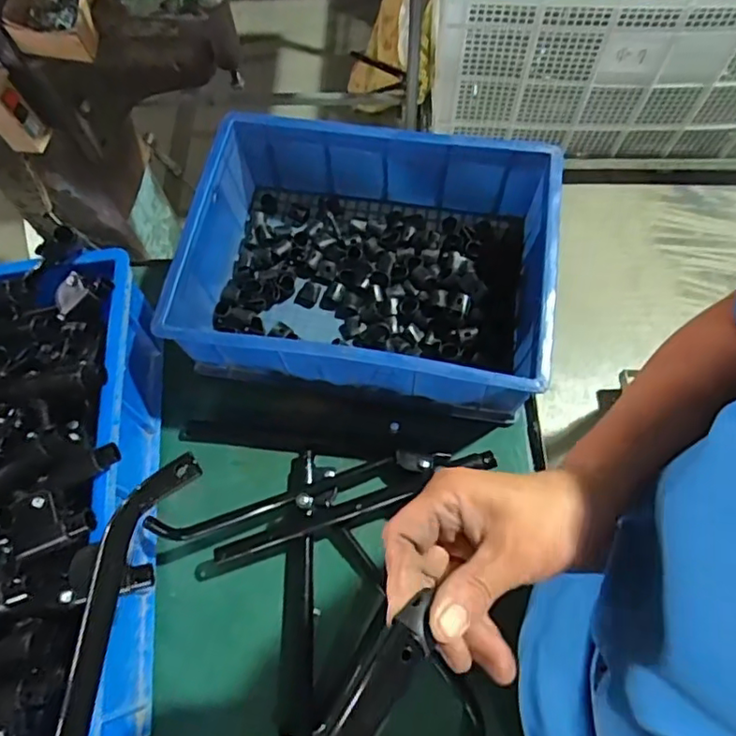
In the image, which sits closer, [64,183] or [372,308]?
[372,308]

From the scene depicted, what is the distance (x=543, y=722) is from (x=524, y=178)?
22.30 inches

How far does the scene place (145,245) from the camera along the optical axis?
1219 millimetres

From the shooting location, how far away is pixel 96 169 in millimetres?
972

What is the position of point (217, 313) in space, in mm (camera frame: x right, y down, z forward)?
(-195, -73, 764)

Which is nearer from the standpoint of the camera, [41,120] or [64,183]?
[41,120]

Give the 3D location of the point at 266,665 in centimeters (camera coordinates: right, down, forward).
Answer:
(-10.3, 29.8, 62.5)

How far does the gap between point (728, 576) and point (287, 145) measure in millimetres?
666

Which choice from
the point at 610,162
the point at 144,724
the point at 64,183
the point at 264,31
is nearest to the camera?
the point at 144,724

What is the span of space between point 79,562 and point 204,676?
0.211m

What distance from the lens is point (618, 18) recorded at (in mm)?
1184

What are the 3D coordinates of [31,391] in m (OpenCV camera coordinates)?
(-0.314, 0.021, 0.552)

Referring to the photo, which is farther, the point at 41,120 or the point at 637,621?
the point at 41,120

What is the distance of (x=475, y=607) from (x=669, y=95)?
151.2 centimetres

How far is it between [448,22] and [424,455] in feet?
3.468

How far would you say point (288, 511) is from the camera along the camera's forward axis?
0.663m

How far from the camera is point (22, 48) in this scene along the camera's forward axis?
2.422 ft

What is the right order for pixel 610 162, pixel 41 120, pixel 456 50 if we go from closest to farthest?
pixel 41 120
pixel 456 50
pixel 610 162

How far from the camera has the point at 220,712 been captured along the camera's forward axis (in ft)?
2.001

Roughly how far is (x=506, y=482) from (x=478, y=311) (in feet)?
1.376

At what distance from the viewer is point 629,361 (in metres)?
1.539

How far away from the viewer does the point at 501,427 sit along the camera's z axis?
0.707 metres

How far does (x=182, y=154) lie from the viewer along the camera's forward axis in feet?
6.764
